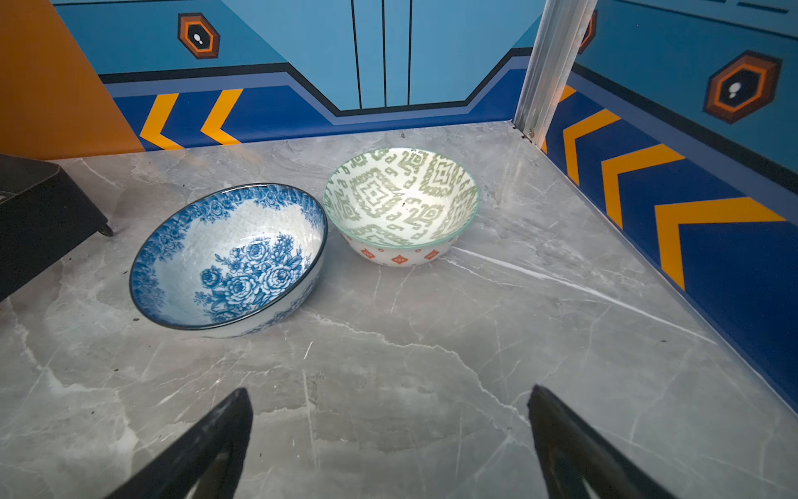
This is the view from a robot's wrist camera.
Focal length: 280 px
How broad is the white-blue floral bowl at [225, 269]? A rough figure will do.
0.12 m
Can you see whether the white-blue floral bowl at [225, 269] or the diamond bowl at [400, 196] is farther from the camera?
the diamond bowl
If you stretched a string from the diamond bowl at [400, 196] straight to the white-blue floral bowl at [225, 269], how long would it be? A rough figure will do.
0.16 m
